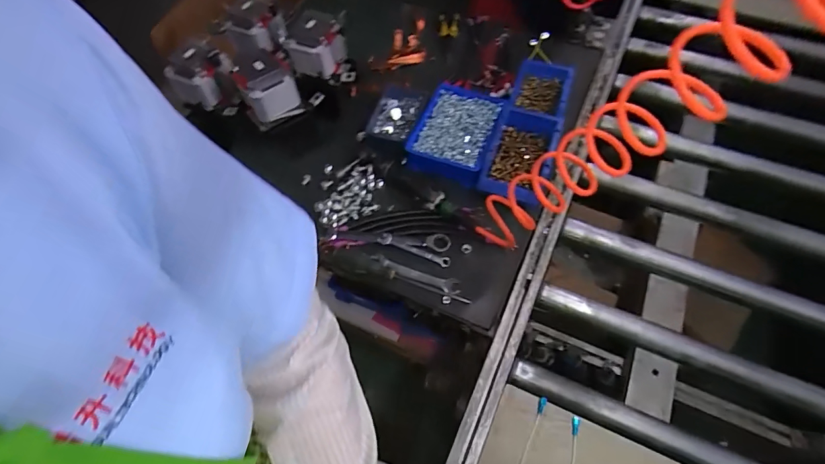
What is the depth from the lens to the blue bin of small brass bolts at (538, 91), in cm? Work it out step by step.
Edges: (514, 80), (570, 93)
Physical size parallel to the image plane: about 11.3 cm
Size in pixels = sqrt((570 - 514)^2 + (93 - 80)^2) = 57 px
Focal length: about 420 px
Distance = focal length * physical size / size in pixels = 420 * 11.3 / 57 = 83.3 cm
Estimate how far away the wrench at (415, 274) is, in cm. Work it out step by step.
Edges: (371, 258), (456, 287)
Physical size parallel to the image plane: about 15.1 cm
Size in pixels = sqrt((456 - 371)^2 + (287 - 258)^2) = 90 px
Distance = focal length * physical size / size in pixels = 420 * 15.1 / 90 = 70.5 cm
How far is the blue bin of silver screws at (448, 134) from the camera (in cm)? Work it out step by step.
Edges: (467, 89), (436, 173)
Physical size parallel to the image plane: about 17.4 cm
Size in pixels = sqrt((467 - 436)^2 + (173 - 89)^2) = 90 px
Distance = focal length * physical size / size in pixels = 420 * 17.4 / 90 = 81.2 cm
